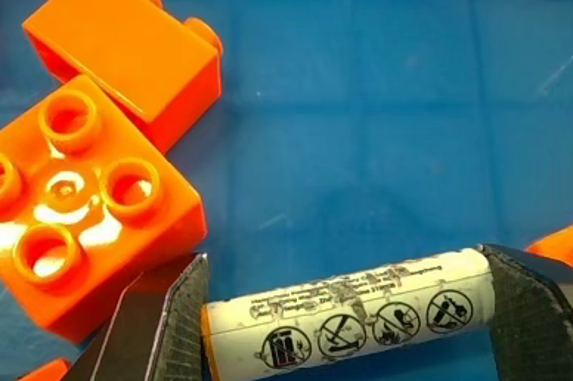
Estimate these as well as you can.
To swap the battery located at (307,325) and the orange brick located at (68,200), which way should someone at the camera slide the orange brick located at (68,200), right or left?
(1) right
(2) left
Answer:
1
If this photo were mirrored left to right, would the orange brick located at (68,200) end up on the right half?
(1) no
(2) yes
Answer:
2
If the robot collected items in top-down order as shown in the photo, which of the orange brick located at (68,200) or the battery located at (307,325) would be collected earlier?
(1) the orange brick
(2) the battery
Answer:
1
